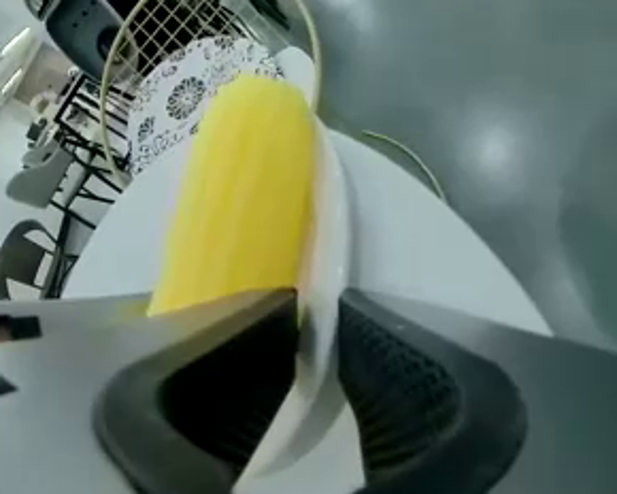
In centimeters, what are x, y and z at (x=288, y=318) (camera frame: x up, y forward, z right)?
(-2.4, 11.0, -0.7)

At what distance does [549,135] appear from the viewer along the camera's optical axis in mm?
619

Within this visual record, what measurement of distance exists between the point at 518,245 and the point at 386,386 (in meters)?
0.689

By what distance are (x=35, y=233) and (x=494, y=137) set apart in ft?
8.167

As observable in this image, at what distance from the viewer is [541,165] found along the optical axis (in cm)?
62.5

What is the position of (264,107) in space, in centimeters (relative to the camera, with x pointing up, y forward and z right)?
(5.6, 12.2, -1.9)

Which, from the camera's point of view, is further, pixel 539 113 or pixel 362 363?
pixel 539 113

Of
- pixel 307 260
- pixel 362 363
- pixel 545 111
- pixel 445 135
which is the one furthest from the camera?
pixel 445 135

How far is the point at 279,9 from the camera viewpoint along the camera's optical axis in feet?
5.400

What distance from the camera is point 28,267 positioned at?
65.13 inches

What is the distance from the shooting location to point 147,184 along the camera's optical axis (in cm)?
30.1

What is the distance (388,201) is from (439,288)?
0.040m

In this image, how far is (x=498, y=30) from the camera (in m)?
0.752

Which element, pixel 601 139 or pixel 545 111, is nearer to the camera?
pixel 601 139

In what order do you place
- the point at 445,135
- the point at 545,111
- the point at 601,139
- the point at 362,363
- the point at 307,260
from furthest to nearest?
1. the point at 445,135
2. the point at 545,111
3. the point at 601,139
4. the point at 307,260
5. the point at 362,363

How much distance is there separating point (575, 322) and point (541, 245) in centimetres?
16.8

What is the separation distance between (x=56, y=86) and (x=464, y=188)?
283.9 centimetres

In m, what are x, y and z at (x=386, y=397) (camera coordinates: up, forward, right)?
(-0.043, 0.093, 0.021)

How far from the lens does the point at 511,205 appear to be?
65.7 cm

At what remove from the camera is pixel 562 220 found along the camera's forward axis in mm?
580

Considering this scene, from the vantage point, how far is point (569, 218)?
572 millimetres

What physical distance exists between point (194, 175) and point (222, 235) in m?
0.028

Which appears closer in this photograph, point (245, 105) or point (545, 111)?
point (245, 105)
